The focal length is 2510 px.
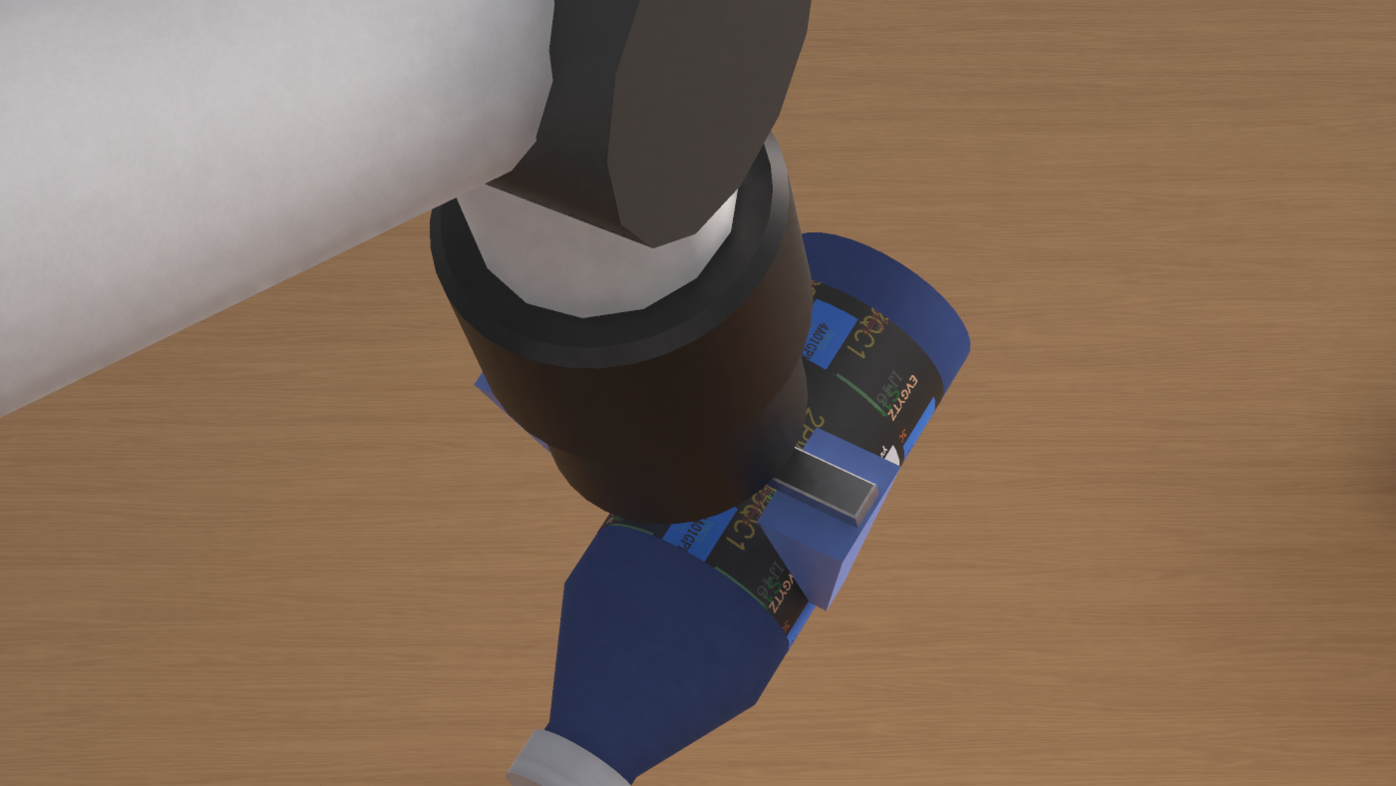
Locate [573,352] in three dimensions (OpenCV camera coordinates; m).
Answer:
(-0.024, -0.008, 0.494)

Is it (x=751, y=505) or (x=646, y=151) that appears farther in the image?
(x=751, y=505)

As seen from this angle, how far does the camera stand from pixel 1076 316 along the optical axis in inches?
96.51

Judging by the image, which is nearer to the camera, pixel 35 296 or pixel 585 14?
pixel 35 296

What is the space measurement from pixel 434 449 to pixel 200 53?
1.98 metres

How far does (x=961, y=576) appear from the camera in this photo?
219.7cm

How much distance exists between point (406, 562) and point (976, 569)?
0.50m

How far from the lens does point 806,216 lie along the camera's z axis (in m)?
2.57

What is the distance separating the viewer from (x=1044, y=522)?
88.39 inches

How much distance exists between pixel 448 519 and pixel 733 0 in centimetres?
184.0

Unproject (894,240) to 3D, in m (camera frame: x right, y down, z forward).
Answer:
(0.199, -0.154, 2.537)

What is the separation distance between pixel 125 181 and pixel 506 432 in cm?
200.8

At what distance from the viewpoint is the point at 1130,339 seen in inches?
95.53

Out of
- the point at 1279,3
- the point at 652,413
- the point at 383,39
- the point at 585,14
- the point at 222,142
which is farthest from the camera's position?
the point at 1279,3

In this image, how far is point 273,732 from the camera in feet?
6.78

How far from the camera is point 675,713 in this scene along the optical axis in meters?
0.62

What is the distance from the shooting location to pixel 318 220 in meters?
0.37
